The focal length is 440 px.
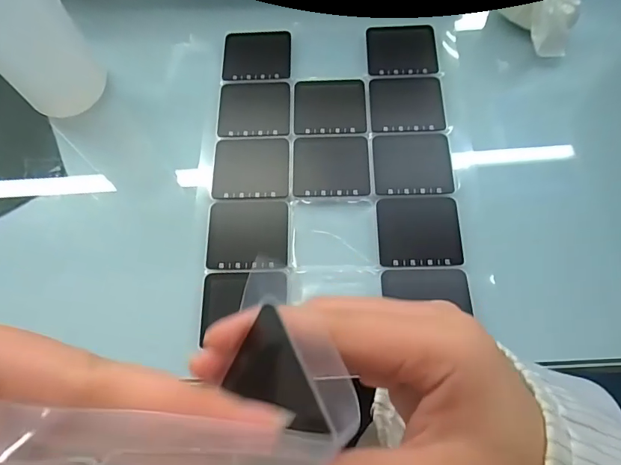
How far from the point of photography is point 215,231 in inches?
12.18

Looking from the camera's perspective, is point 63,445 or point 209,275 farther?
point 209,275

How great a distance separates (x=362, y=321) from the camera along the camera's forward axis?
14.5 cm

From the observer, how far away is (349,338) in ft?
0.467

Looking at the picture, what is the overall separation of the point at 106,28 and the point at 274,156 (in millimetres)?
225

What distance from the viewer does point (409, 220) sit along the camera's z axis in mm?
305

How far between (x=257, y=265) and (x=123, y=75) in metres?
0.271

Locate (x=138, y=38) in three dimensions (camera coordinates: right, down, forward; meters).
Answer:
(-0.168, -0.190, 0.429)

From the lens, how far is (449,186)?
12.30 inches

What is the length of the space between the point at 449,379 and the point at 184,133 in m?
0.426

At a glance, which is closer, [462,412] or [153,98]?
[462,412]

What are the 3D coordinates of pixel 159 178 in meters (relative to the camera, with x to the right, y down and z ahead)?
(-0.168, -0.060, 0.487)

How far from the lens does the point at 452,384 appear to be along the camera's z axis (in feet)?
0.448

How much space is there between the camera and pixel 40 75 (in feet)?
1.022

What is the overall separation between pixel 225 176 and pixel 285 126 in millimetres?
61

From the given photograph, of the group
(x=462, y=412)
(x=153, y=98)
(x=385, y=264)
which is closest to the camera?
(x=462, y=412)

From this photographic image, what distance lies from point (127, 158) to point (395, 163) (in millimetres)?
292

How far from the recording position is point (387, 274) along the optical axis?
29.1 cm

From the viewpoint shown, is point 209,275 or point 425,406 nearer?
point 425,406

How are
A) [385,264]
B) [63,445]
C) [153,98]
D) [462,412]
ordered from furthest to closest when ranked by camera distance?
[153,98] → [385,264] → [462,412] → [63,445]

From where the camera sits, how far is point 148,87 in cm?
45.3

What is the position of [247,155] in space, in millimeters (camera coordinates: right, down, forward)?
(-48, -58, 331)

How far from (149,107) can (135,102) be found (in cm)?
1.5
